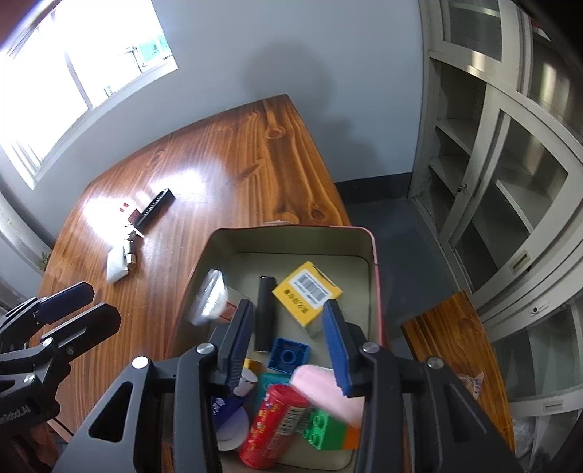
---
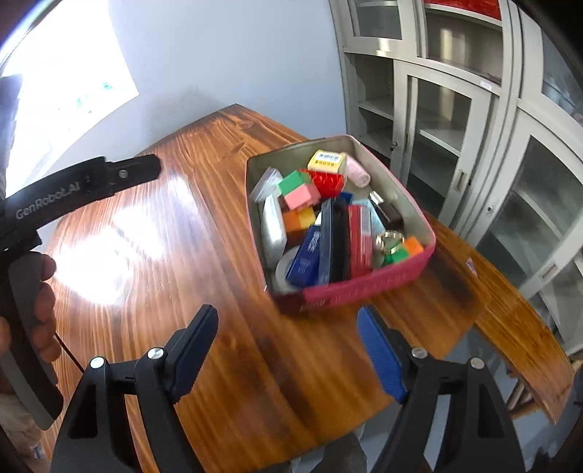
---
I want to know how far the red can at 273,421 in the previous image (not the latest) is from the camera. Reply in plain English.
Close to 13.6 cm.

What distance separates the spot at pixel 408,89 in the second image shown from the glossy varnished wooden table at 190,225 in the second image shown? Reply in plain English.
My estimate is 95.0 cm.

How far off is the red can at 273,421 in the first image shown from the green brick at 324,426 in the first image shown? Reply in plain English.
4.0 cm

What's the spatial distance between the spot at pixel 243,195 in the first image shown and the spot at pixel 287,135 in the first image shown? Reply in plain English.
Close to 19.3 cm.

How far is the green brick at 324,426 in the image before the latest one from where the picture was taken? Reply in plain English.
It's 12.2 cm away.

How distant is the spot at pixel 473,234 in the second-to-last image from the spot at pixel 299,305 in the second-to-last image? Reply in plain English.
Somewhere around 105.9 cm.

